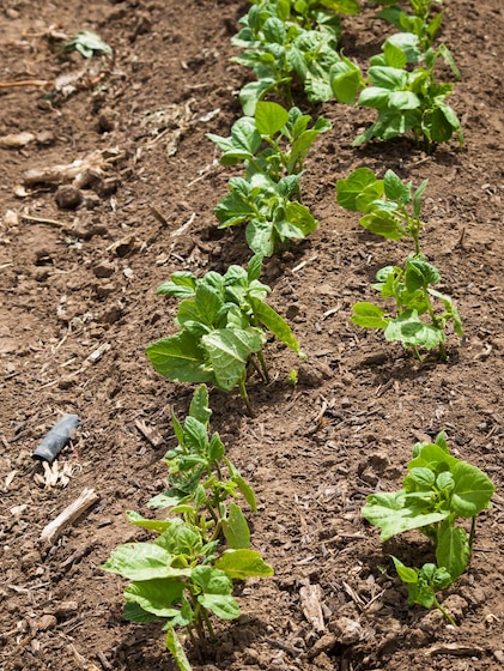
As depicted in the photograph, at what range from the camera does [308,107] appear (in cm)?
473

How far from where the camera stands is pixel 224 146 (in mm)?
3999

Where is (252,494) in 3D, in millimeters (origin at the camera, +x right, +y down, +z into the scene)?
(0, 480, 3043)

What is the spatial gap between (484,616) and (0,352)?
241 cm

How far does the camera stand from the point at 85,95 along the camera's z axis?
568 centimetres

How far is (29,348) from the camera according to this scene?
429 cm

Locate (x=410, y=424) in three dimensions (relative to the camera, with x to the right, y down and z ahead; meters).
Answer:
(0.52, 0.29, 3.28)

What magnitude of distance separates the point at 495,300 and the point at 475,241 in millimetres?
319

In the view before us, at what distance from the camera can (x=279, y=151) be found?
13.4 ft

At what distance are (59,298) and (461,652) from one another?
2533mm

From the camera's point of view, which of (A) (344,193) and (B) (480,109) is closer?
(A) (344,193)

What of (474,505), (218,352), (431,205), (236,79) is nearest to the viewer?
(474,505)

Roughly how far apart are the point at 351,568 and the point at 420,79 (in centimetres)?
213

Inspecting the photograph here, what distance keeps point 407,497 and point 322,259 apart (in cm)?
137

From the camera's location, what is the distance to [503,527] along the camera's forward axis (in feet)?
9.69

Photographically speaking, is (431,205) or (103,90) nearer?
(431,205)

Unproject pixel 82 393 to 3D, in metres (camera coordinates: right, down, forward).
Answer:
(-0.67, 0.23, 3.97)

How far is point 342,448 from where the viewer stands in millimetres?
3294

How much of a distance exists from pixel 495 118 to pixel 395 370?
5.50ft

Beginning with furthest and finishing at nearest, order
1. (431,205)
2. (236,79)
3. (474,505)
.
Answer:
(236,79) > (431,205) > (474,505)

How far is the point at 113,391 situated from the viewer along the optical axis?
12.7 feet

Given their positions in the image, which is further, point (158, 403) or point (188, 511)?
point (158, 403)

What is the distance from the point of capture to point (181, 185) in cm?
470
